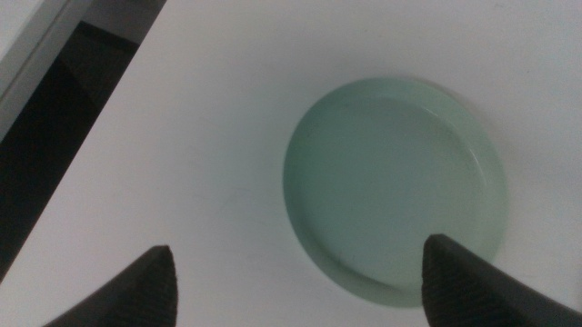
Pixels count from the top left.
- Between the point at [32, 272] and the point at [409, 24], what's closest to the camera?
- the point at [32, 272]
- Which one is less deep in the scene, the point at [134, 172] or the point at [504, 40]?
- the point at [134, 172]
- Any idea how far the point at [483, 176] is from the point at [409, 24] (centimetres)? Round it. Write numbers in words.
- sixteen centimetres
